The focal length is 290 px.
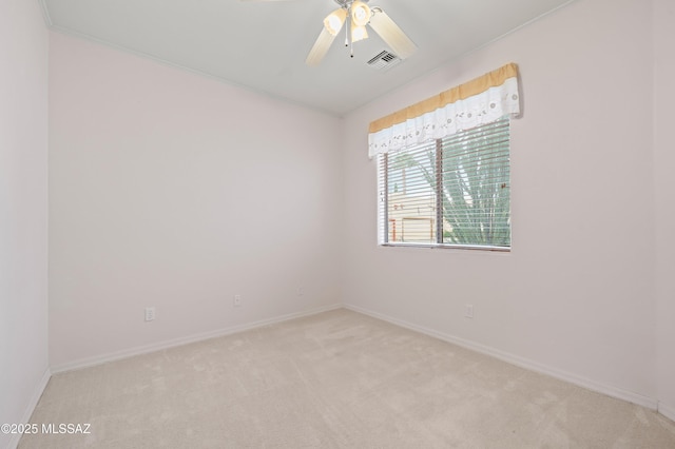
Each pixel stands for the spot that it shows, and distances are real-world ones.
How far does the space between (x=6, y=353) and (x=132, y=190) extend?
145 cm

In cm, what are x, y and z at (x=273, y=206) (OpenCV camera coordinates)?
(-73, -21, 335)

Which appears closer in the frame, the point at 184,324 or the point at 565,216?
the point at 565,216

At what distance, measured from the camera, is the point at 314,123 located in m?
3.73

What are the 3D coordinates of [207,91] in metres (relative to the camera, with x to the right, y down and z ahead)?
(-1.28, -1.31, 2.89)

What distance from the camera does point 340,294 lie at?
3.96 meters

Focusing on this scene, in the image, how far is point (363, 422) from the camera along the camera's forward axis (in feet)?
5.24

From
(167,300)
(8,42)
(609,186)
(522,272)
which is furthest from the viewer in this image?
(167,300)

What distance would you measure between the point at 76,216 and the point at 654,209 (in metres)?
3.86

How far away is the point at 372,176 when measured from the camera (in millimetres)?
3559

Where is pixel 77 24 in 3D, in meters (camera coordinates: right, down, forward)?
(-1.91, -1.46, 2.15)

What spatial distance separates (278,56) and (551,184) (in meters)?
2.41

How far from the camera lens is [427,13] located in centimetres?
209

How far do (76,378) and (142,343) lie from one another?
48 centimetres

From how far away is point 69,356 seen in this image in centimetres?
221

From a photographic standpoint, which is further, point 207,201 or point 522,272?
point 207,201

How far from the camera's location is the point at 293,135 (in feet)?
11.6

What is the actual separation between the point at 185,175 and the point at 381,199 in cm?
212

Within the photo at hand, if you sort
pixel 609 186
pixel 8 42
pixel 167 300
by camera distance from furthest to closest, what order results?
pixel 167 300 > pixel 609 186 > pixel 8 42

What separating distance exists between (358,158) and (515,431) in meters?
3.02

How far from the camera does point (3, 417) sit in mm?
1295

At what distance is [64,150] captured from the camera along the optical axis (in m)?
2.22

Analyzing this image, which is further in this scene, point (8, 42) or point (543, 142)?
point (543, 142)
